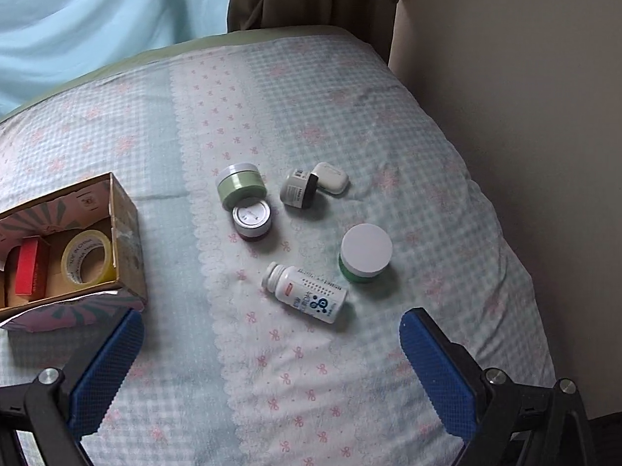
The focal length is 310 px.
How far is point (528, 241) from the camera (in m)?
0.494
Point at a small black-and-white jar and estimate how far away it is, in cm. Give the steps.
Pixel: (300, 188)
Edges: (294, 207), (302, 170)
Size in the image = √((302 - 294)² + (207 - 170)²) = 38 px
Real size ≈ 5.4 cm
Depth = focal length × real size / size in the image = 310 × 5.4 / 38 = 44.1 cm
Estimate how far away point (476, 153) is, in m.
0.607
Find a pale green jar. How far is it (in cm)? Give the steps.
Pixel: (240, 184)
Edges: (218, 192), (261, 176)
Size in the image = √((261 - 218)² + (192 - 176)²) = 46 px
Real size ≈ 6.4 cm
Depth = focal length × real size / size in the image = 310 × 6.4 / 46 = 43.1 cm
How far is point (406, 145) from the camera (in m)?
0.505
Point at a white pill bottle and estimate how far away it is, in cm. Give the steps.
Pixel: (305, 293)
Edges: (264, 275), (341, 308)
Size in the image = √((341 - 264)² + (308 - 275)²) = 84 px
Real size ≈ 10.5 cm
Depth = focal length × real size / size in the image = 310 × 10.5 / 84 = 38.8 cm
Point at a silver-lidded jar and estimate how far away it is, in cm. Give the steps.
Pixel: (253, 221)
Edges: (251, 197), (251, 240)
Size in the image = 240 - 197 = 43 px
Real size ≈ 6.0 cm
Depth = focal length × real size / size in the image = 310 × 6.0 / 43 = 43.3 cm
